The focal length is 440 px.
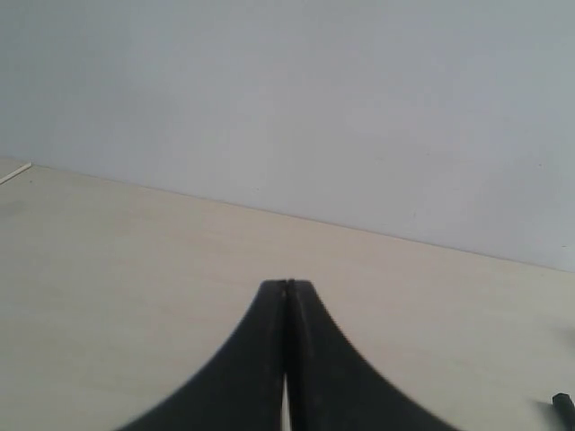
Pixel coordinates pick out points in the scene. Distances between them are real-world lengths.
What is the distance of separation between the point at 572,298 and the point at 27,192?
2.519ft

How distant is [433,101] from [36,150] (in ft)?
1.928

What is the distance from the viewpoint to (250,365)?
76 millimetres

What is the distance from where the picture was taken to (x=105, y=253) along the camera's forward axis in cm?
51.7

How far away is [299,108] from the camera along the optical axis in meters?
0.621

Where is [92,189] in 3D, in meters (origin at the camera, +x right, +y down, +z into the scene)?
(-0.289, -0.010, 0.667)

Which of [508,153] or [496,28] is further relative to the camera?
[508,153]

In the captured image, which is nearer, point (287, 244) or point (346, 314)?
point (346, 314)

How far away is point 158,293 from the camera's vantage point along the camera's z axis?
0.466m

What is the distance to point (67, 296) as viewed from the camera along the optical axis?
17.18 inches

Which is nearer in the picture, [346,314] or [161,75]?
[346,314]

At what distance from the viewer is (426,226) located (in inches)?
27.47

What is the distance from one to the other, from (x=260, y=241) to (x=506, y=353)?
0.319m

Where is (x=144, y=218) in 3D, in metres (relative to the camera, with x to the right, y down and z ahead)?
(-0.195, 0.032, 0.610)

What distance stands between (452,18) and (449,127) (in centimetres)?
14.3

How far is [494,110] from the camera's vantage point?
2.002 ft

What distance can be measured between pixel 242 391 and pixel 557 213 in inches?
28.91

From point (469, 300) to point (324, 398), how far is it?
0.557 m

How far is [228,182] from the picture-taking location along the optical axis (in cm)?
68.2

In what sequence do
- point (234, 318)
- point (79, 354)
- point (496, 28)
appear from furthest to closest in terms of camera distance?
point (496, 28), point (234, 318), point (79, 354)

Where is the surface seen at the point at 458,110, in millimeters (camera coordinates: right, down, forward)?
(238, -117, 613)

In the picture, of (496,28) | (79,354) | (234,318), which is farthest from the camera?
(496,28)

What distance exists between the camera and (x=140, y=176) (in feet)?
2.254
